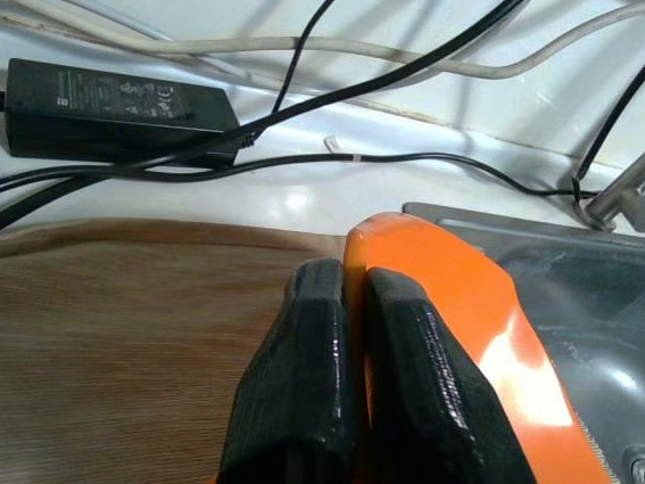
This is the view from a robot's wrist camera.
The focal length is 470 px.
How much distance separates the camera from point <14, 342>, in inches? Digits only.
6.9

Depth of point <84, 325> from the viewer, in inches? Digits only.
7.5

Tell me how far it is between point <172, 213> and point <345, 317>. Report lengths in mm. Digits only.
216

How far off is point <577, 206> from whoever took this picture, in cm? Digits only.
50.0

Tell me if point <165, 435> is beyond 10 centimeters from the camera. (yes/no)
yes

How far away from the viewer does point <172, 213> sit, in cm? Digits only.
26.6

